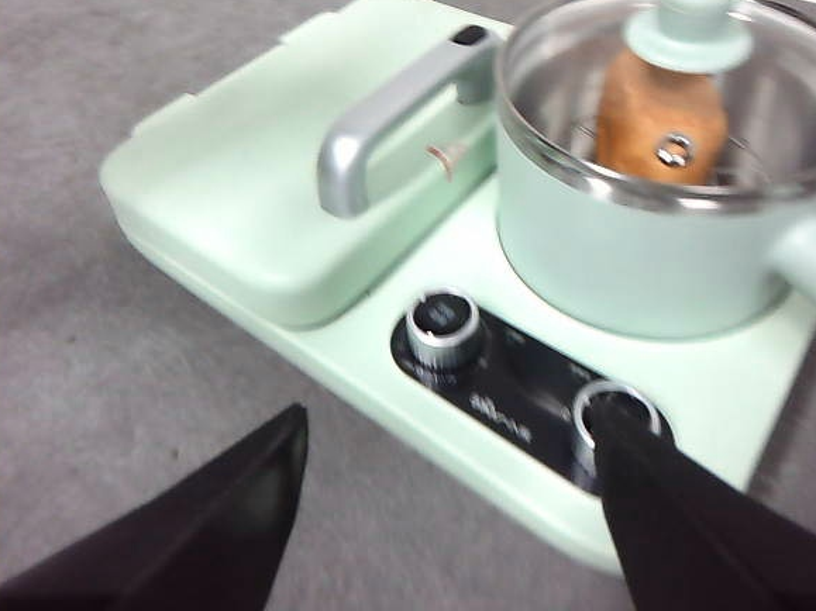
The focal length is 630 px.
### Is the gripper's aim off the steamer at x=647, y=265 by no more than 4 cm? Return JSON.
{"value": false}

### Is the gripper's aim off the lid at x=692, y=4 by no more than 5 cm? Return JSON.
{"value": false}

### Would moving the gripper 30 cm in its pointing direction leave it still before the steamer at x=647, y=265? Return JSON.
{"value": false}

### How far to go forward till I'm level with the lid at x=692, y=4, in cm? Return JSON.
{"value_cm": 15.8}

